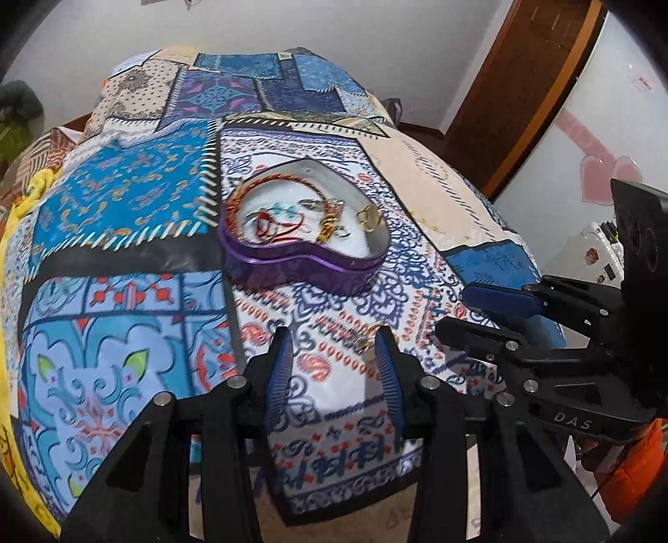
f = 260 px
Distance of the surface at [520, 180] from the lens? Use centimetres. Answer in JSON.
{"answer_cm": 92.9}
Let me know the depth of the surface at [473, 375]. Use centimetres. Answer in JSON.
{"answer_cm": 13.3}
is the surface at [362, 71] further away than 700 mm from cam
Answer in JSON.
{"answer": true}
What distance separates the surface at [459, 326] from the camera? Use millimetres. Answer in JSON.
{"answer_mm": 128}
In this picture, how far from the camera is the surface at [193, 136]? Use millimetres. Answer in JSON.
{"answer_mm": 251}
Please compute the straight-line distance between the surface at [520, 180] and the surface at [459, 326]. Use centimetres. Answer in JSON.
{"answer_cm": 122.5}
